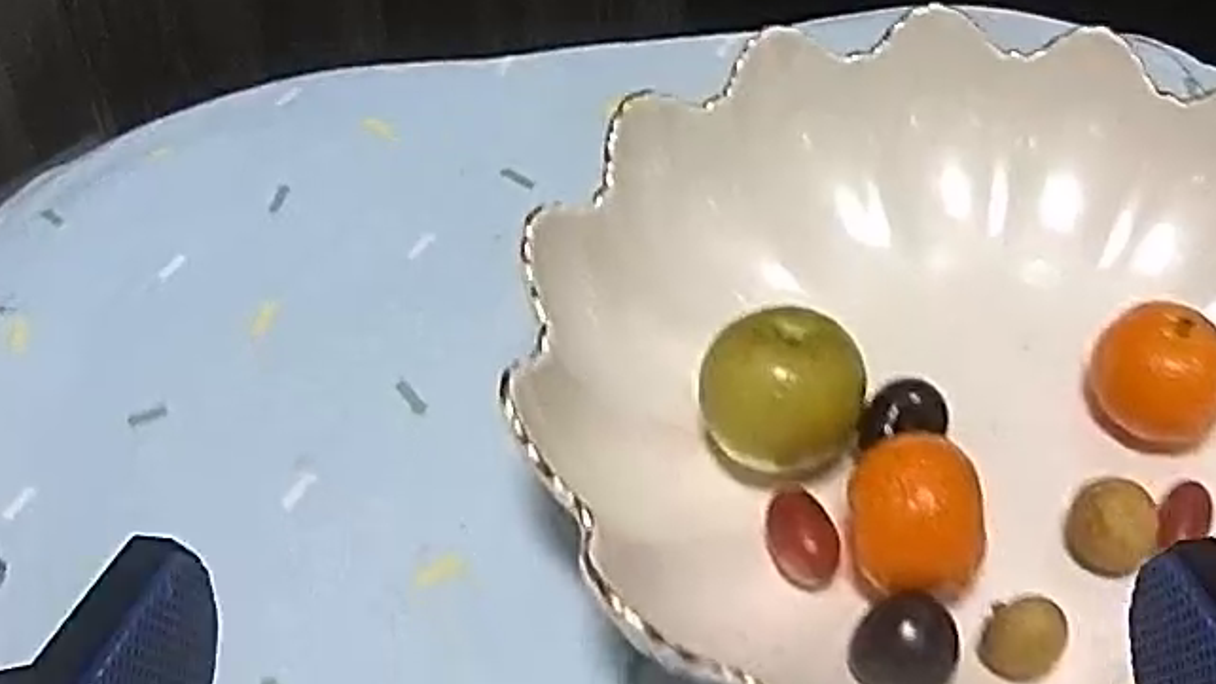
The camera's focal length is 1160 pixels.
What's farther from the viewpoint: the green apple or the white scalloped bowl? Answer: The farther one is the white scalloped bowl.
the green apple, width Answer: The green apple: about 4.7 centimeters.
